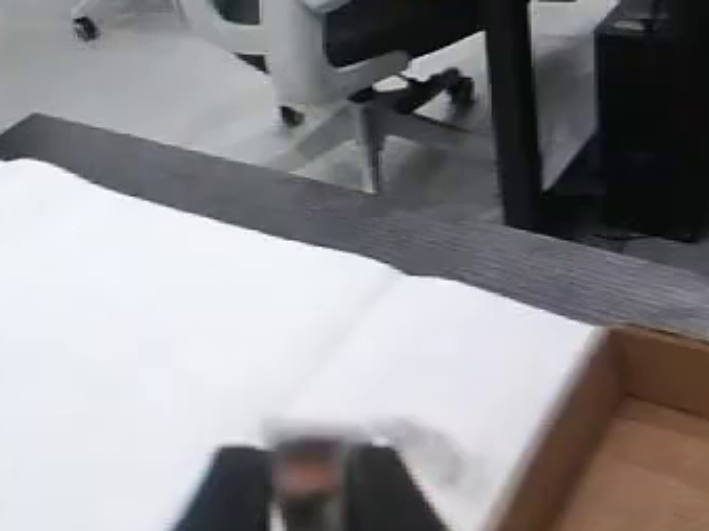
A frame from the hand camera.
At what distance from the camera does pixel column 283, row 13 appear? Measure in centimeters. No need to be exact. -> 155 centimeters from the camera.
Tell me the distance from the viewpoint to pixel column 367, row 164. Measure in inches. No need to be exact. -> About 76 inches from the camera.
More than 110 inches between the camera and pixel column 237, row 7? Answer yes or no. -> No.
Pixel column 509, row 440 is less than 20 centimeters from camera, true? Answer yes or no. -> No.
